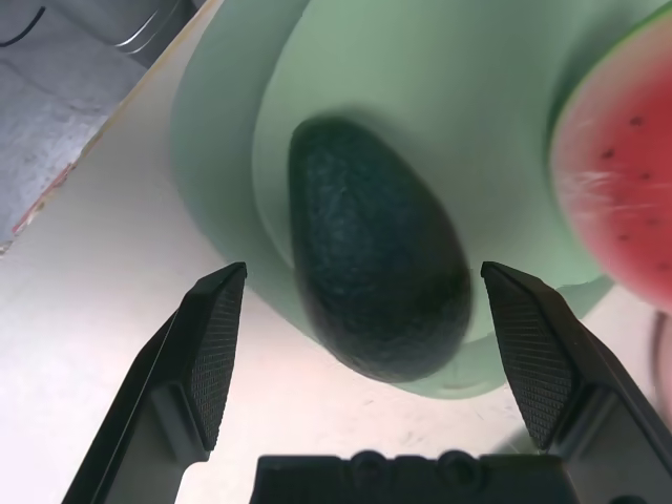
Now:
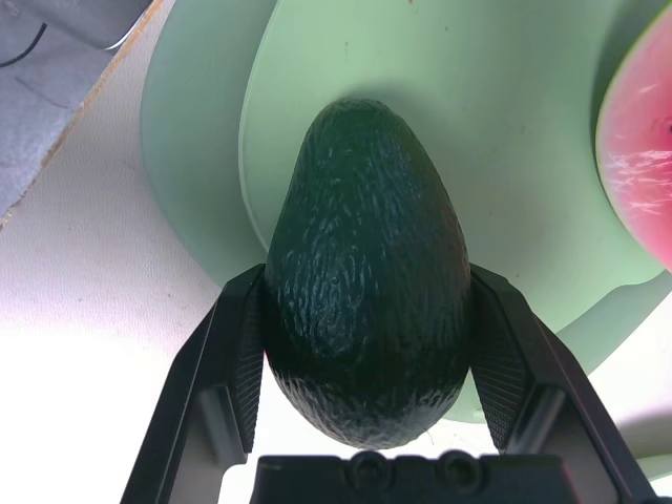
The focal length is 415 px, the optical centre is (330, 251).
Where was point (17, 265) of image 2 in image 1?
[48, 243]
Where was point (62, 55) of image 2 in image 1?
[54, 41]
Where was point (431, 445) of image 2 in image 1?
[402, 422]
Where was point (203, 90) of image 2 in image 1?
[224, 101]
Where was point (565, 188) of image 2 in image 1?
[527, 203]
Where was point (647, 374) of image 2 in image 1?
hidden
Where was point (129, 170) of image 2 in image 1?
[155, 166]
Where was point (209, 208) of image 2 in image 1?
[222, 203]
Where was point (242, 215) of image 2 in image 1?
[250, 211]
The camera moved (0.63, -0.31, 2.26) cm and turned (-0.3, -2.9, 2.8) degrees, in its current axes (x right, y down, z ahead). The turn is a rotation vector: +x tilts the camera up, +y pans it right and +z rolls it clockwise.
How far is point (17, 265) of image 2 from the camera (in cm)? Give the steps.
Same point in image 1: (48, 243)
Lens distortion: small
Corrected for the turn = (48, 243) rotated by (0.3, 2.9, -2.8) degrees = (78, 254)
Shift in x = 78 − 17 = 61 px
Pixels from centre = 78 − 330 = -252 px
Depth = (focal length × move right − pixels from centre × move ahead) / shift = (415 × 0.63 − (-252) × 2.26) / 61 = (261.45 − (-569.52)) / 61 = 830.97 / 61 = 13.6 cm
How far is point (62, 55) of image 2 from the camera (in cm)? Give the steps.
Same point in image 1: (54, 41)
Lens distortion: small
Corrected for the turn = (54, 41) rotated by (0.3, 2.9, -2.8) degrees = (73, 58)
Shift in x = 73 − 62 = 11 px
Pixels from centre = 73 − 330 = -257 px
Depth = (focal length × move right − pixels from centre × move ahead) / shift = (415 × 0.63 − (-257) × 2.26) / 11 = (261.45 − (-580.82)) / 11 = 842.27 / 11 = 76.6 cm
